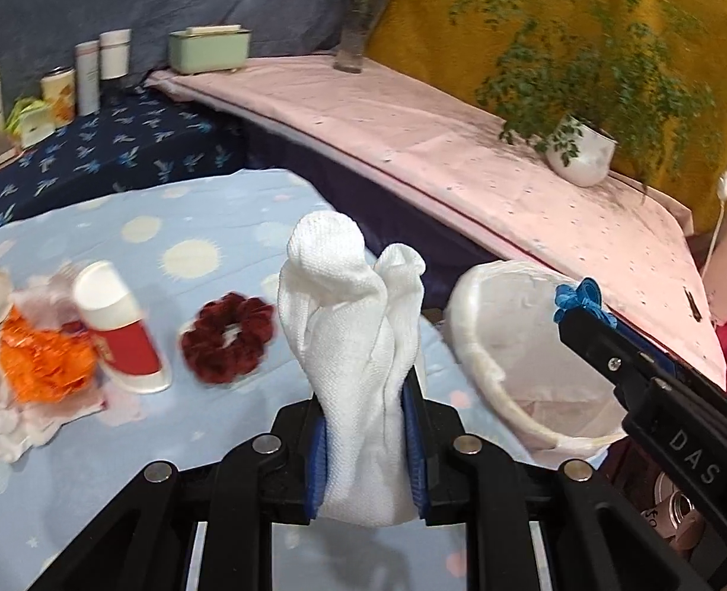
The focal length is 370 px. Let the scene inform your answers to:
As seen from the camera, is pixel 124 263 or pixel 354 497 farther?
pixel 124 263

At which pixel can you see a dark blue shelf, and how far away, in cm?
(87, 161), 48.4 cm

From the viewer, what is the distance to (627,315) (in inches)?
15.45

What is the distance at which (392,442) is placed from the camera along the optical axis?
3.82 inches

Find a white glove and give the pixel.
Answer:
(360, 321)

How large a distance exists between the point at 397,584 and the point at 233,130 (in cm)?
83.6

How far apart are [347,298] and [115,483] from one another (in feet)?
0.72

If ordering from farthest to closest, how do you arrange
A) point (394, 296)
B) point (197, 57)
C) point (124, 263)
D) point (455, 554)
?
point (197, 57) → point (124, 263) → point (455, 554) → point (394, 296)

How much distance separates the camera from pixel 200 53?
0.66m

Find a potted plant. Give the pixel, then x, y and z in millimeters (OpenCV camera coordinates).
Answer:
(582, 149), at (464, -304, 624)

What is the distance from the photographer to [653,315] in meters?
0.39

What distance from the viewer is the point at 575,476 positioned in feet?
0.20

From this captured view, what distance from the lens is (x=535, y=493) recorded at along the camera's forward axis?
65mm

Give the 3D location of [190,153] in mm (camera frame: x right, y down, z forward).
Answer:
(-363, -292, 660)

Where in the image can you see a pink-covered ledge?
(455, 149)

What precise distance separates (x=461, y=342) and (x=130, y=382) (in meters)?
0.28

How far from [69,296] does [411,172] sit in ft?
1.46

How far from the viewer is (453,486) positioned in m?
0.07

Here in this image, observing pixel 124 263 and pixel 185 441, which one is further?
pixel 124 263

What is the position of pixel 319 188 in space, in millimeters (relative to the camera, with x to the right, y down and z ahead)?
(-97, -234, 772)

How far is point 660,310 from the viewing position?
1.351 ft

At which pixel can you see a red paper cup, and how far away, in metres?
(123, 333), 0.196 metres

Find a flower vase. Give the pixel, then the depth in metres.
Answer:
(360, 36), 0.928 metres
